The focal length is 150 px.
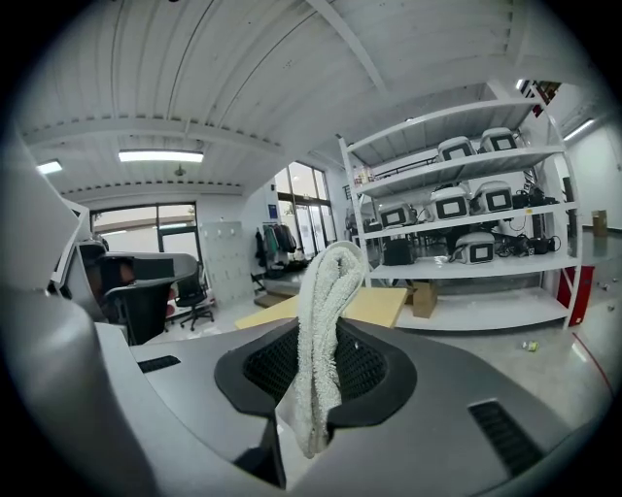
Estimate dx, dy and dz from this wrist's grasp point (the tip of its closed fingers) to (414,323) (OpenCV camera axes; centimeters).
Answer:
(84.9, 61.9, 95.0)

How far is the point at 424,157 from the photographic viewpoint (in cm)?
402.7

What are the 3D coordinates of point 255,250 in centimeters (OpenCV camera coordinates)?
(-166.7, 11.5, 375.0)

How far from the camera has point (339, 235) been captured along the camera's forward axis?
23.379ft

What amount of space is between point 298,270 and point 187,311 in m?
3.010

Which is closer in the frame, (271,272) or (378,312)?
(378,312)

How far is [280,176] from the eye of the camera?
509.2 cm

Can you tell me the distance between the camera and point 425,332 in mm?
1104

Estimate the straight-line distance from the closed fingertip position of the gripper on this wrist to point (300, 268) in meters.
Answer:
4.433

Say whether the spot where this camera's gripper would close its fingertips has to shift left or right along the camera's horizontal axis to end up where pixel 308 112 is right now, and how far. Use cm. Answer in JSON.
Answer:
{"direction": "left", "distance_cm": 12.1}

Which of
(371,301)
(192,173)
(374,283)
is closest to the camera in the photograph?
(371,301)

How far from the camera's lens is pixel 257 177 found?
3171 millimetres

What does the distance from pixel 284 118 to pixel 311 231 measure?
448.2 centimetres

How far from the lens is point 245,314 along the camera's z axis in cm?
225.7

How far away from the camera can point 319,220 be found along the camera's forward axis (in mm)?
6401

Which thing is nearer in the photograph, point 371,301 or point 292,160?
point 371,301

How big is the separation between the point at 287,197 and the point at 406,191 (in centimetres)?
449.6

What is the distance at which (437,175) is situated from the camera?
39.27 inches

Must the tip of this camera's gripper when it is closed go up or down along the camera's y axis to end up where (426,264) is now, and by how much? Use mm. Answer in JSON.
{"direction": "down", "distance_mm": 112}

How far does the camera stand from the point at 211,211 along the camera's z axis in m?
3.075

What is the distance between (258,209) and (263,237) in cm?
91.4

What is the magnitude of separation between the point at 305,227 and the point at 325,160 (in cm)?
350.2

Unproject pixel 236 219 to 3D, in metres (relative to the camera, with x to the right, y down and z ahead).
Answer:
(-2.099, -0.697, 3.505)

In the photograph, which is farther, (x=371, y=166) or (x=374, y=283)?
(x=374, y=283)

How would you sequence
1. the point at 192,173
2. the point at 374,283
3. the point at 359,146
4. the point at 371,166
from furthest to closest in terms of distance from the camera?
the point at 192,173
the point at 374,283
the point at 371,166
the point at 359,146

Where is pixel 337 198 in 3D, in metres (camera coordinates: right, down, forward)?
(1.010, -2.414, 7.120)

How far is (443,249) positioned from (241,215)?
5371 millimetres
